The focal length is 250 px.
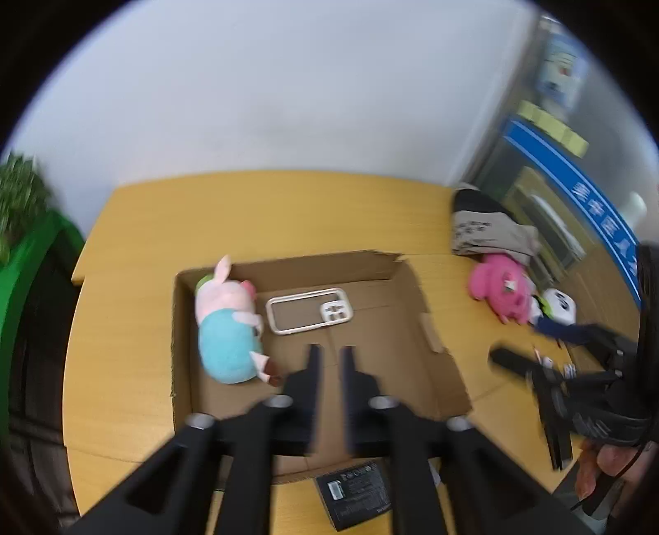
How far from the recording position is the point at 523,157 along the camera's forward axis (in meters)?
0.681

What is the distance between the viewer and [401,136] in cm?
74.9

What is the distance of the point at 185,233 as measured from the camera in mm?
538

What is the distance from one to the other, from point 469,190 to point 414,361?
71.0 centimetres

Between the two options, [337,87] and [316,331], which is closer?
[316,331]

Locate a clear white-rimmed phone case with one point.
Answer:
(309, 315)

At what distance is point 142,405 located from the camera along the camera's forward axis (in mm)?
305

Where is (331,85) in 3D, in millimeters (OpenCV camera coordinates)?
(2, -568, 564)

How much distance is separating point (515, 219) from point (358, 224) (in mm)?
623

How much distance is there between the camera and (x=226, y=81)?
1.561 feet

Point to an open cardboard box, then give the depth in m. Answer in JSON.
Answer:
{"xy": [416, 288], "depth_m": 0.482}

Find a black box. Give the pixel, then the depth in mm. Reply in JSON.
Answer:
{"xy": [358, 494], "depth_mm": 273}

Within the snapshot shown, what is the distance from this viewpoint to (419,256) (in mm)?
650

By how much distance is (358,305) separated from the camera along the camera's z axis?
20.06 inches

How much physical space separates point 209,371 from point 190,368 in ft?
0.262

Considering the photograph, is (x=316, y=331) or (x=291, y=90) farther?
(x=291, y=90)

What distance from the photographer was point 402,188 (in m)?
0.850

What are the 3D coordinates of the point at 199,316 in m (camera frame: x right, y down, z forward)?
(-0.202, 0.050, 0.350)

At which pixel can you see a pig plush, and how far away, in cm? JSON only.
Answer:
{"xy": [227, 325], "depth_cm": 32.9}

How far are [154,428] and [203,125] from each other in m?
0.756

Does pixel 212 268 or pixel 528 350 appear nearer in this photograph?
pixel 212 268
